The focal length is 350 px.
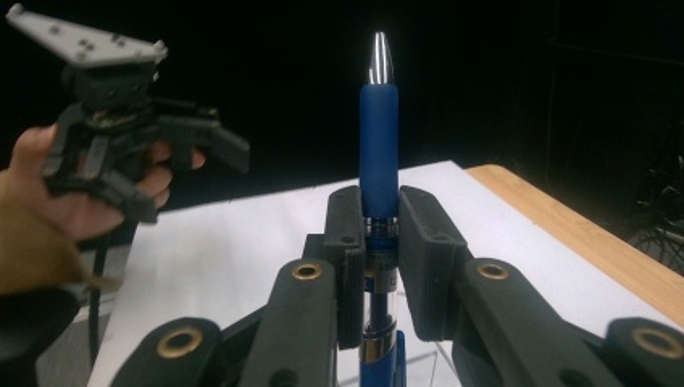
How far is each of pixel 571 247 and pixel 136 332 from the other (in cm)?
50.3

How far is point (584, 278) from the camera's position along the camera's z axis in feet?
1.215

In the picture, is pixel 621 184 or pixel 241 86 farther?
pixel 621 184

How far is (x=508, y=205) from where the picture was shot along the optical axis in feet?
1.620

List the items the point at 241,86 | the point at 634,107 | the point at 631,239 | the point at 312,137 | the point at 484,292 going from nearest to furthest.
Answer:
the point at 484,292 → the point at 241,86 → the point at 312,137 → the point at 634,107 → the point at 631,239

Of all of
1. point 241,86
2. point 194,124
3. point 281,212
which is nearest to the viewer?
point 194,124

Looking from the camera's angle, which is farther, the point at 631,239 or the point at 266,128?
the point at 631,239

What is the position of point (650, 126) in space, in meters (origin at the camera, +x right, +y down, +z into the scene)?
(1.058, -0.229, 1.192)

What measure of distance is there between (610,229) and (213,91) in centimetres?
153.2

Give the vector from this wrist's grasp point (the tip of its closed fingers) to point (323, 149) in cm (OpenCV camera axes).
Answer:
(-6.0, -12.9, 86.0)

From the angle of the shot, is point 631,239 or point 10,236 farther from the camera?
point 631,239

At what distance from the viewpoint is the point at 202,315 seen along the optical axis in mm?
345

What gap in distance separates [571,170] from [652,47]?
1.529ft

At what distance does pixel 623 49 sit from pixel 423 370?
1.370 metres

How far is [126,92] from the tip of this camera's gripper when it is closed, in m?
0.255

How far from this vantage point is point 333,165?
100.6cm

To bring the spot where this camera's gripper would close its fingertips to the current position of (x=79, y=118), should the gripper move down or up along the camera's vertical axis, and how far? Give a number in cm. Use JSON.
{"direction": "up", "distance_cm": 6.2}

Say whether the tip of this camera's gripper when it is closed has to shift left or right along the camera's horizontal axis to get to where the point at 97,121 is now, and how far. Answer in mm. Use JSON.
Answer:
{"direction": "left", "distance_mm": 192}

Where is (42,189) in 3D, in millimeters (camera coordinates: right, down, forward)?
(-244, -3, 283)

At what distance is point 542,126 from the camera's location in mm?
1362

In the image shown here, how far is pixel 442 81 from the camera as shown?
1.084 meters

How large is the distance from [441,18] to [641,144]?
0.870m

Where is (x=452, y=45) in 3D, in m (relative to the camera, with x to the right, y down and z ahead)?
(0.332, -0.443, 1.049)

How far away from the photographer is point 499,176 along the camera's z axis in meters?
0.610

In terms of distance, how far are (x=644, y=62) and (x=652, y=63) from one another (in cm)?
2.2

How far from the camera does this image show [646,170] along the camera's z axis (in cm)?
125.7

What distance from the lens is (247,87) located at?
0.818 m
